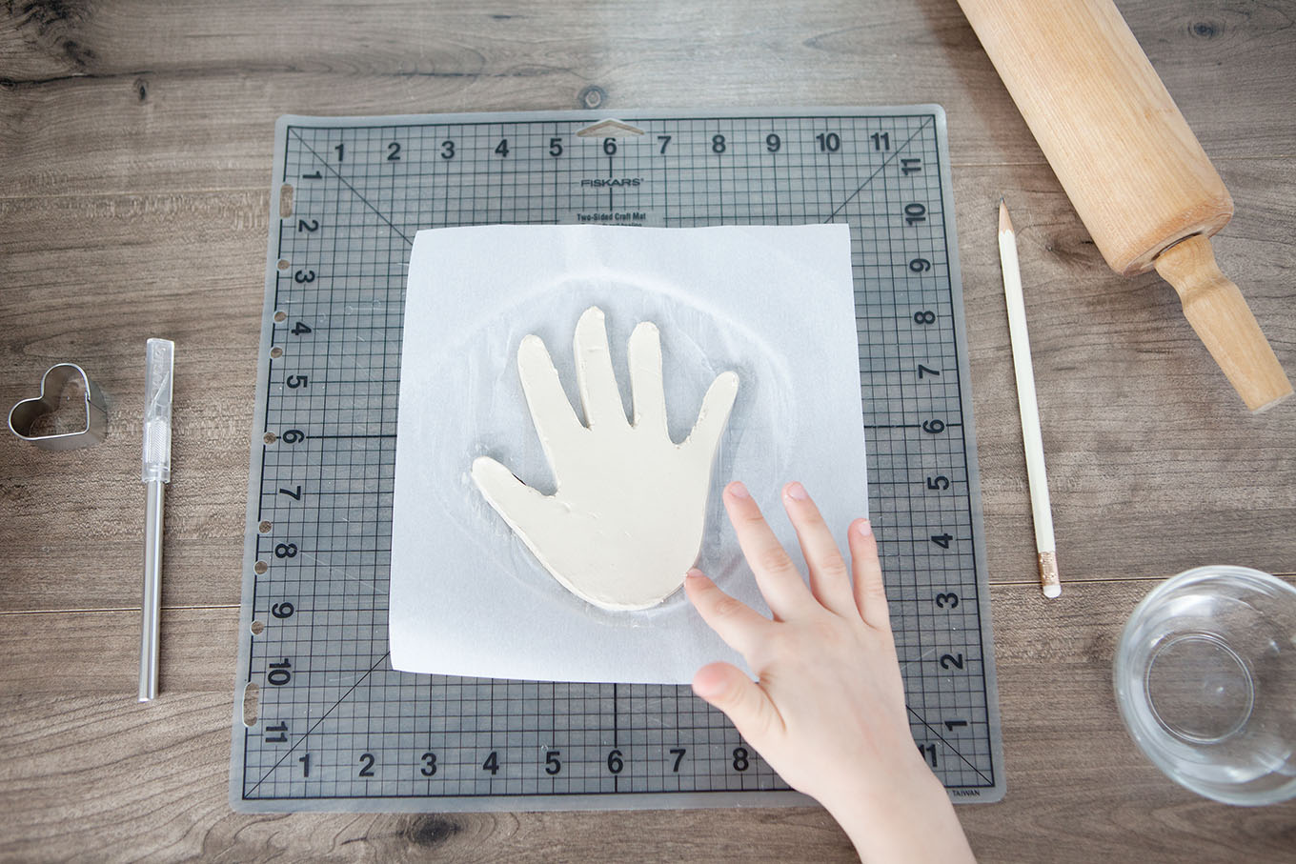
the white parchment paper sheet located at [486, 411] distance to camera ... 39.4 cm
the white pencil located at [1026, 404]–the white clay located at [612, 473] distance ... 18.5 cm
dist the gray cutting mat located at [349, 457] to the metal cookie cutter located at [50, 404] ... 13.4 cm
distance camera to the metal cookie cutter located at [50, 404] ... 39.2 cm
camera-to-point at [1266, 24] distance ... 42.3 cm
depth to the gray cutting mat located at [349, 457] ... 39.2 cm
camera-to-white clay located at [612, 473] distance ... 38.3 cm
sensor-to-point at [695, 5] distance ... 43.1 cm
